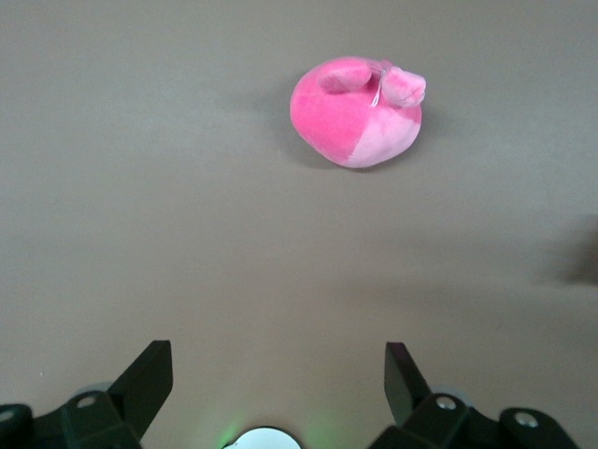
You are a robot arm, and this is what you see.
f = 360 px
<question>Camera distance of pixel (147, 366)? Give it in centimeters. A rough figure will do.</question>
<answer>13 cm</answer>
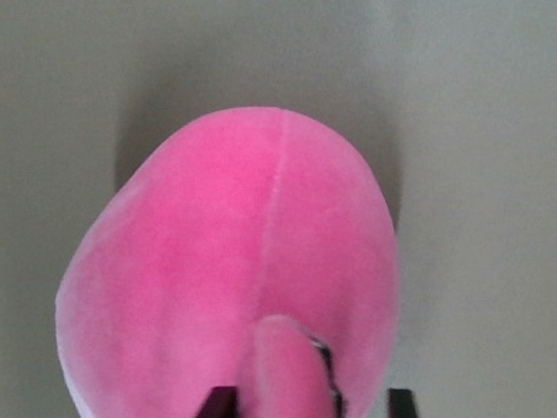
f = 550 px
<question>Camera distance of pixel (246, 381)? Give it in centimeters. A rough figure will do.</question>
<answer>14 cm</answer>
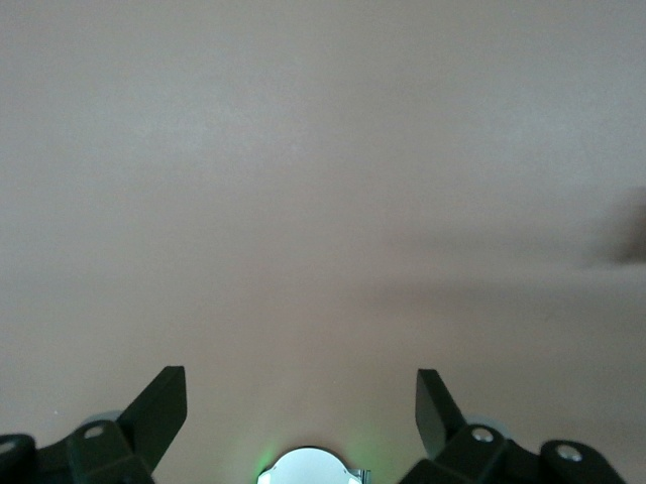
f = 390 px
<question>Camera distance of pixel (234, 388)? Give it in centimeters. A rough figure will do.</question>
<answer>66 cm</answer>
